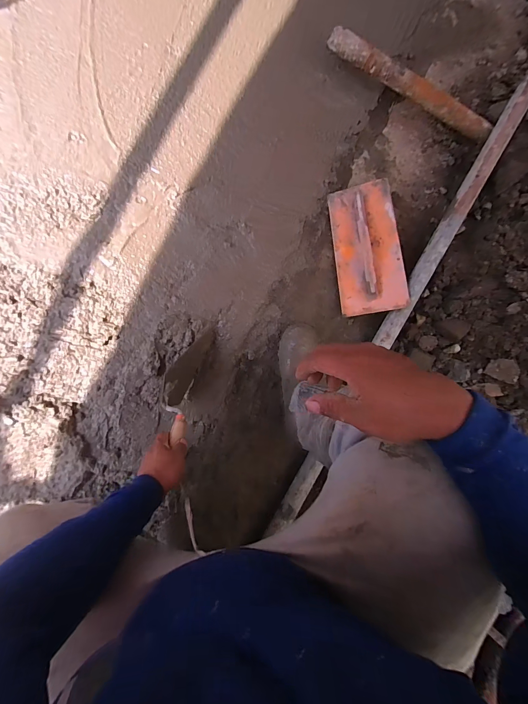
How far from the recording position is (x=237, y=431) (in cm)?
79.6

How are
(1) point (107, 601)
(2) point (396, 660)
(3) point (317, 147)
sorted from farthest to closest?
(3) point (317, 147), (1) point (107, 601), (2) point (396, 660)

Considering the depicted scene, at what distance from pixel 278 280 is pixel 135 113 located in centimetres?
51.4

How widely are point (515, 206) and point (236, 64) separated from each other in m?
0.769

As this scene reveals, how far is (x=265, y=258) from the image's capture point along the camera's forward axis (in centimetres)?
79.1

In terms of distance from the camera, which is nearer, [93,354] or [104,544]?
[104,544]

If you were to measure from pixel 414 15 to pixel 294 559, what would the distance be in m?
1.279

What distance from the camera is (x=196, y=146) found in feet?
2.491

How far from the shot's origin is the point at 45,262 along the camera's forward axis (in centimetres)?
70.9

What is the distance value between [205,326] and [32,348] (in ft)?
1.323

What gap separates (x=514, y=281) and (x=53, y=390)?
112.5 cm

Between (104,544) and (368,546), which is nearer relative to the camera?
(368,546)

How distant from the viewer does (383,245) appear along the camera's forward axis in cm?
76.9

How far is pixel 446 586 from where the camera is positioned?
30.0 centimetres

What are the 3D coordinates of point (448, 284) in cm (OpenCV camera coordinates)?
(47.9, -17.5, 81.0)

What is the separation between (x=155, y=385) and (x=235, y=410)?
20.4 centimetres

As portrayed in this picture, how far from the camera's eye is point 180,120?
75.1 cm

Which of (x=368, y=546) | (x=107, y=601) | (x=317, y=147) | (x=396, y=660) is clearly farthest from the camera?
(x=317, y=147)

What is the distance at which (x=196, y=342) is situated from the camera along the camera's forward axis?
2.472ft

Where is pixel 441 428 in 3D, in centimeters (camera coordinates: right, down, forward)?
(15.2, 6.6, 26.6)

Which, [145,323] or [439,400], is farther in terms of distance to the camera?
[145,323]

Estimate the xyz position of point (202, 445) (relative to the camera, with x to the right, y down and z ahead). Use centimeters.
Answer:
(-15.2, 23.2, 77.1)

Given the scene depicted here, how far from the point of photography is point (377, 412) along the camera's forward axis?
289 mm
